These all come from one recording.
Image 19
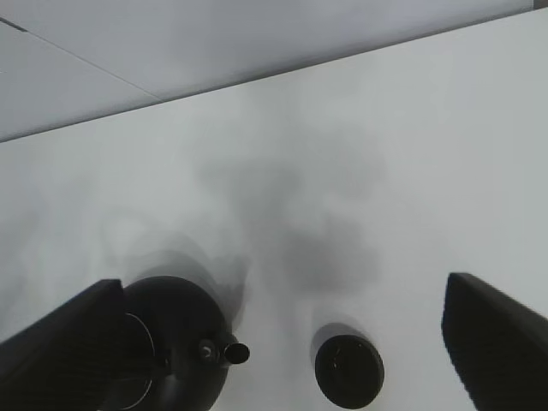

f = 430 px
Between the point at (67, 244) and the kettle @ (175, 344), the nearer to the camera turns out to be the kettle @ (175, 344).
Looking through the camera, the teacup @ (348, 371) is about 13.0 inches away.
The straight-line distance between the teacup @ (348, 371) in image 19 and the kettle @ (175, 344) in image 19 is 5.2 inches.
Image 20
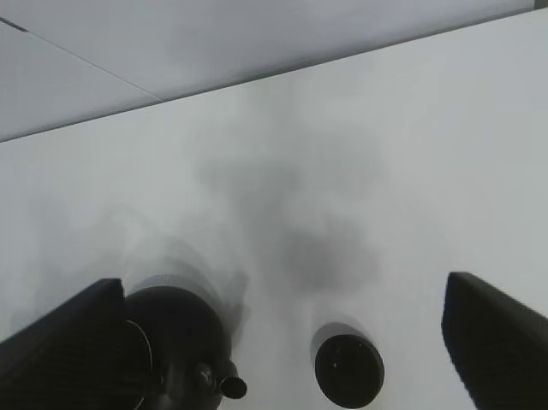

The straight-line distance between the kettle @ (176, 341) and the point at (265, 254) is 4.5 inches.
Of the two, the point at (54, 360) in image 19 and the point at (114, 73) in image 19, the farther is the point at (114, 73) in image 19.
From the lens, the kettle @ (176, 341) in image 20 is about 12.6 inches away.
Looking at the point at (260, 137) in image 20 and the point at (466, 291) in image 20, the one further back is the point at (260, 137) in image 20.
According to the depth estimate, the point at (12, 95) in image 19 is 19.0 inches from the camera.
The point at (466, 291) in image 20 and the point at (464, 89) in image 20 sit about 11.3 inches from each other.
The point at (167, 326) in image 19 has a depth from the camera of 13.2 inches.
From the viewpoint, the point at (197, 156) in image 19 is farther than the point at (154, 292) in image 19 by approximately 3.5 inches.
